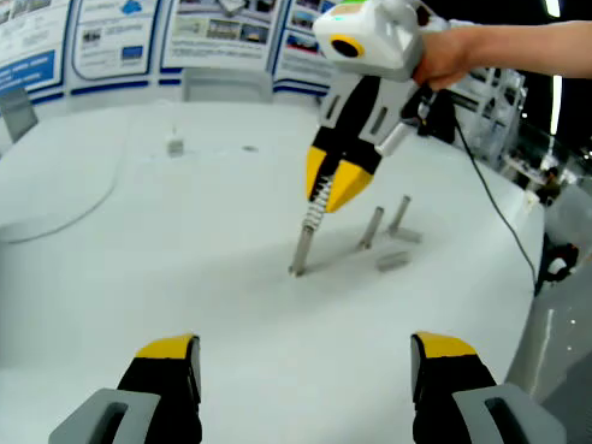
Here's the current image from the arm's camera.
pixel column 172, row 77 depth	1629 mm
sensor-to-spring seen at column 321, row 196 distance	222 mm
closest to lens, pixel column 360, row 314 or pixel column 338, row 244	Pixel column 360, row 314
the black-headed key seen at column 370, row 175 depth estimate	Not found
